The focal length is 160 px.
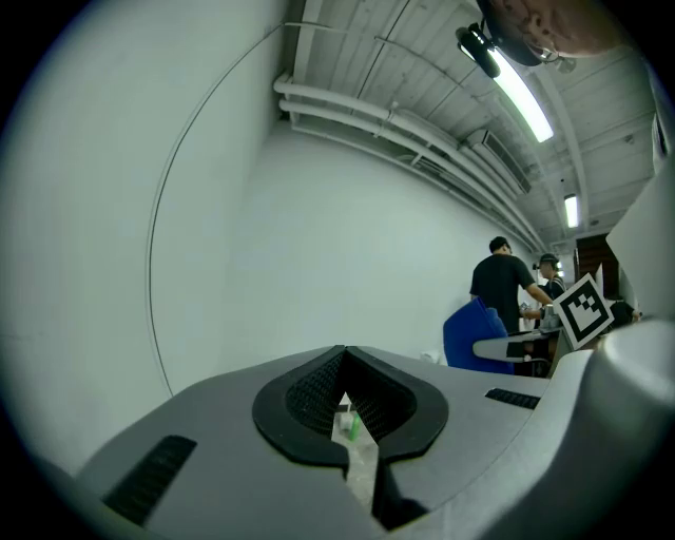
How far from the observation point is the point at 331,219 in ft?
4.427

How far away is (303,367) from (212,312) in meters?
1.237

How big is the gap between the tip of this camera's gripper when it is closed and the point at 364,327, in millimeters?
1316

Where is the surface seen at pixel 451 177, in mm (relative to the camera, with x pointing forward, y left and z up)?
(1671, -1449, 1196)

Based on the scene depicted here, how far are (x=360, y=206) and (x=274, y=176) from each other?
32.63 inches

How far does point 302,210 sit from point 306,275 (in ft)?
1.830

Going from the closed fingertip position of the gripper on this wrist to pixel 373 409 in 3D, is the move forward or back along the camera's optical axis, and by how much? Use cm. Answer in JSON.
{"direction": "back", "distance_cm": 3.7}

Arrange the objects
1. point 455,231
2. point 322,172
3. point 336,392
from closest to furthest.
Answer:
point 336,392 < point 322,172 < point 455,231

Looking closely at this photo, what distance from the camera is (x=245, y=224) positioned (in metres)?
1.151

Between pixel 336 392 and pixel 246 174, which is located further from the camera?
pixel 246 174

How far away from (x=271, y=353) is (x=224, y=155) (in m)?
1.412

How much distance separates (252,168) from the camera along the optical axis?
1188mm

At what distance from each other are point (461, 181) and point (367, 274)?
1.874 meters

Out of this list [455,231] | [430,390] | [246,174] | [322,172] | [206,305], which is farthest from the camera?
[455,231]

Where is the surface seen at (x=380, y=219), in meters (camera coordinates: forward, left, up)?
(1.480, -0.378, 0.474)

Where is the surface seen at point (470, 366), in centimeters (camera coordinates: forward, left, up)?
(18.6, -20.5, -15.5)

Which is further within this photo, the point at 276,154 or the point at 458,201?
the point at 458,201

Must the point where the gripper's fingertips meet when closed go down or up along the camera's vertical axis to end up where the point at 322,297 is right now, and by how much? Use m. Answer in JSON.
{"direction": "down", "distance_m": 0.181}

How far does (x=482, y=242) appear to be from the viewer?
1.951 metres

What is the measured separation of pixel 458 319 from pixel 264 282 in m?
1.217

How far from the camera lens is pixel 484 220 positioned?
6.740ft

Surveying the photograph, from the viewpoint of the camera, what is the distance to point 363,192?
1.463m

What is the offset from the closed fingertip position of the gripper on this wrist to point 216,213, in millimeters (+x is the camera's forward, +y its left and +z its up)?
(707, 783, 399)

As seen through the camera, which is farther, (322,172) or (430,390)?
(322,172)

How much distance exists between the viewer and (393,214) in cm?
153.0

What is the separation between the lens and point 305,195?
1.308 metres

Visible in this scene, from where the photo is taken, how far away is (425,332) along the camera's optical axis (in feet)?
4.883
